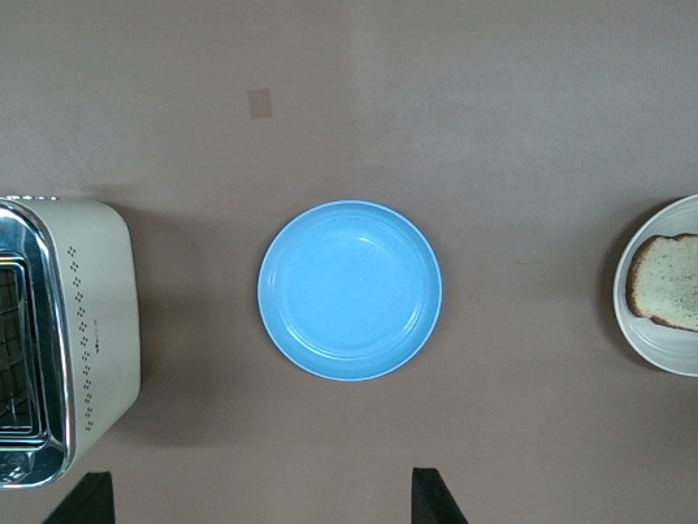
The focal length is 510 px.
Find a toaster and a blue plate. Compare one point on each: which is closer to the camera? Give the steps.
Toaster: pixel (38, 269), depth: about 39.7 cm
Blue plate: pixel (350, 273), depth: about 55.8 cm
Comparison: 39.7 < 55.8
Answer: toaster
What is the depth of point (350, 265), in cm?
55.7
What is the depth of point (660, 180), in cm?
53.5
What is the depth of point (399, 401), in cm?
58.8
